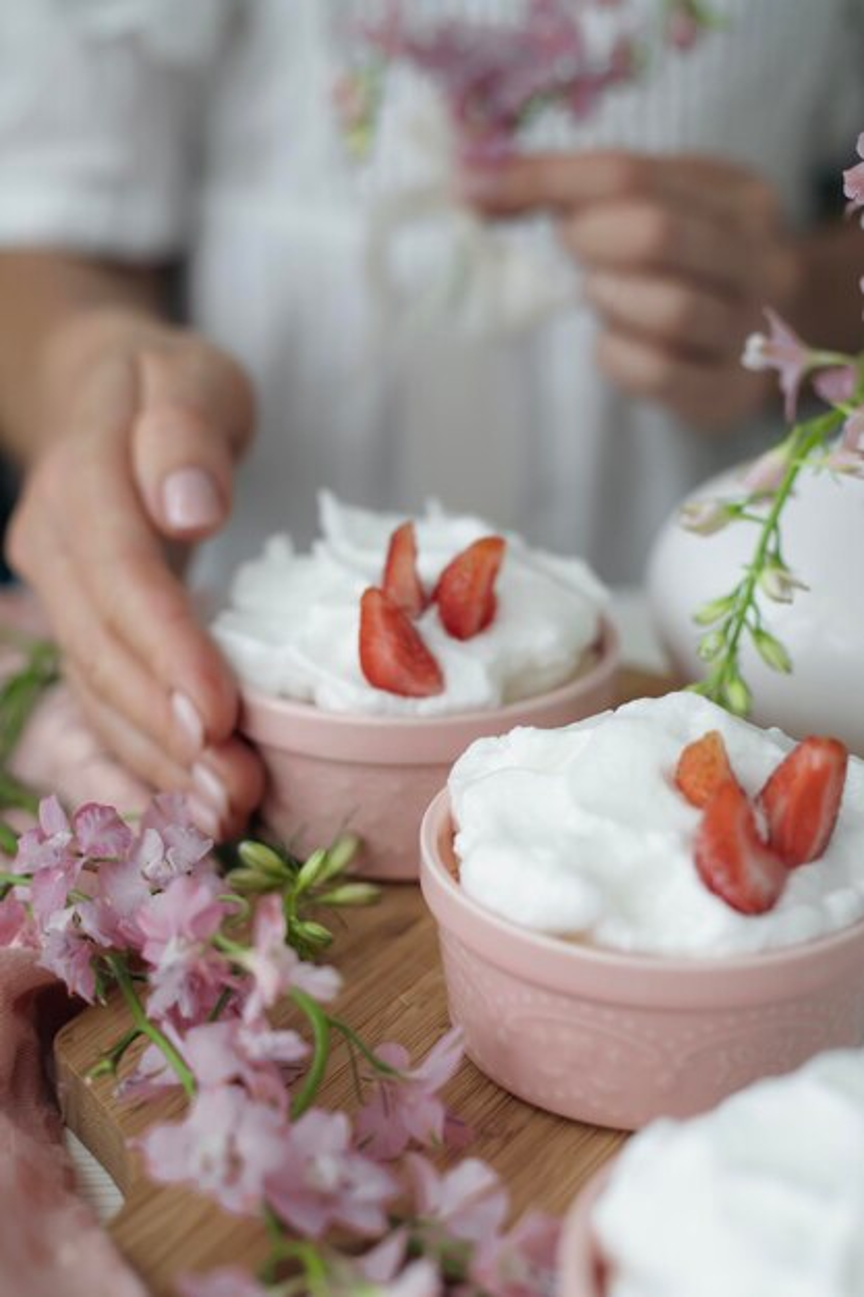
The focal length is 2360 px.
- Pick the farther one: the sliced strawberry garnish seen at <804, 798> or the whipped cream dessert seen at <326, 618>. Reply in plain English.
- The whipped cream dessert is further away.
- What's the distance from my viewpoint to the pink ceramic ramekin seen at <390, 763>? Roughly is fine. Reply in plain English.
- The depth is 55 cm.
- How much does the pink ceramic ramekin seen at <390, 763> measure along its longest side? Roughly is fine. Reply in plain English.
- Estimated 9 cm.
